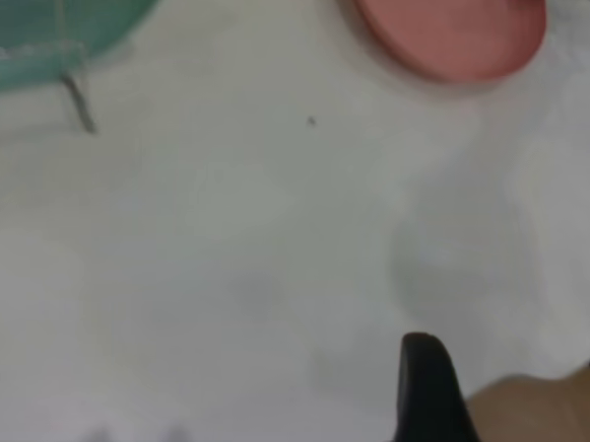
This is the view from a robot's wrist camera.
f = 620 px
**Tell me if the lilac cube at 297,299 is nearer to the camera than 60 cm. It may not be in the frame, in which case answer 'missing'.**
missing

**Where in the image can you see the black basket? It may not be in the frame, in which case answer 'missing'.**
missing

